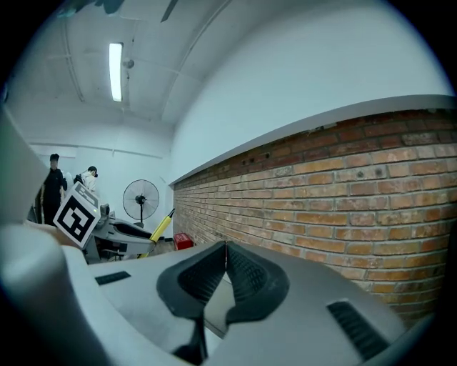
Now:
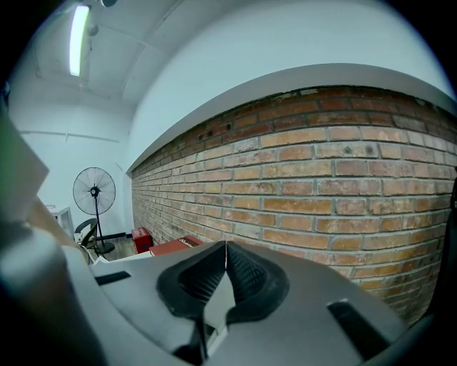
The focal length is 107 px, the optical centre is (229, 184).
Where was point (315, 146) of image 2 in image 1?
[335, 172]
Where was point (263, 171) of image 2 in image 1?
[295, 192]
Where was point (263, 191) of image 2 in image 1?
[296, 207]
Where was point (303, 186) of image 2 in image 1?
[325, 204]
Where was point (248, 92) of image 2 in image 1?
[283, 132]
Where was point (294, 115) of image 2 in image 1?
[319, 147]
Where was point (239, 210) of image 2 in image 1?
[277, 221]
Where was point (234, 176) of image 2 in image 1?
[273, 195]
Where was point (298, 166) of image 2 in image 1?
[322, 188]
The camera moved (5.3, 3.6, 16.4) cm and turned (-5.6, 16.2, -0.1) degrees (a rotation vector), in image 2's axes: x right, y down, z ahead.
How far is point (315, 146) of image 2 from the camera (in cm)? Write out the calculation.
Match in image 1: (335, 172)
Lens distortion: too large to triangulate
Estimated depth ~ 28.0 cm
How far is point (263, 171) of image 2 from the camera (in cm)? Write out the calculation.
Match in image 1: (295, 192)
Lens distortion: too large to triangulate
Estimated depth ~ 38.0 cm
